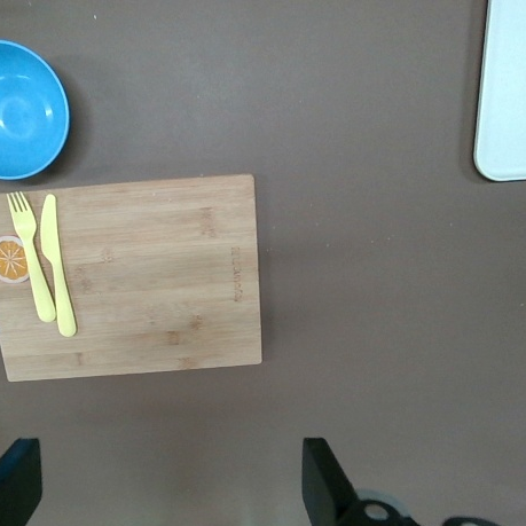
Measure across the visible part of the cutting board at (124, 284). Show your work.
Physical size ≈ 23.6 cm
Edge pixels: (118, 184), (131, 372)
Size in the image = √((131 − 118)² + (372 − 184)²) = 188 px
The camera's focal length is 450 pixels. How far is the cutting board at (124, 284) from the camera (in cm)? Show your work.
Depth = focal length × physical size / size in the image = 450 × 23.6 / 188 = 56.5 cm
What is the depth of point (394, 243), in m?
0.55
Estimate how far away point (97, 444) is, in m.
0.61
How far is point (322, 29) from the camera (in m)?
0.48
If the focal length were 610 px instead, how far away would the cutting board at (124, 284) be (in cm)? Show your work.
Depth = focal length × physical size / size in the image = 610 × 23.6 / 188 = 76.6 cm
